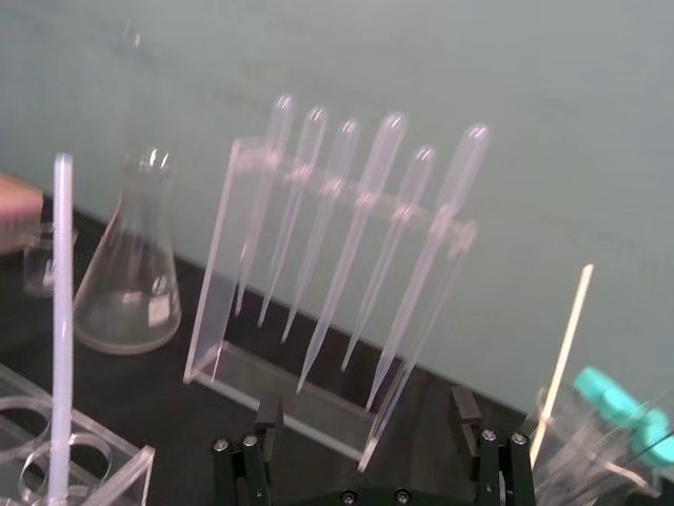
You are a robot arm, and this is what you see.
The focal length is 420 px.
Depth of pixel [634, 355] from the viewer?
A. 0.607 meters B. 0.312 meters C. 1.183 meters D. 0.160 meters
A.

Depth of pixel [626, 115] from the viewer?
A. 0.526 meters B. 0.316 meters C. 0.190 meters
A.

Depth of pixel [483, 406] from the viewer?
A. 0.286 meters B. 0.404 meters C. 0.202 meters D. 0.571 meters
B.

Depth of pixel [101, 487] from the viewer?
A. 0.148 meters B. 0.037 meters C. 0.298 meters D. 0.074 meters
A.

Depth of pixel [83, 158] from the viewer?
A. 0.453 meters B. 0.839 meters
B.

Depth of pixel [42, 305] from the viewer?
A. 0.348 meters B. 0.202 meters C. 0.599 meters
A.

